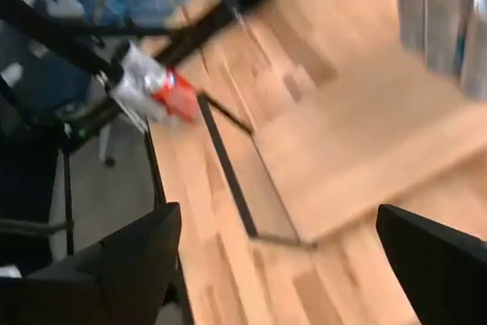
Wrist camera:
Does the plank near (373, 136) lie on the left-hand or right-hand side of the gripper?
Right, judging by the image.
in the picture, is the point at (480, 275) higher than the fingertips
No.
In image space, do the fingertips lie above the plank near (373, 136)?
No.
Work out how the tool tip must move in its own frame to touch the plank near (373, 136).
Shift 0.140 m to the right, 0.049 m down and 0.284 m forward.
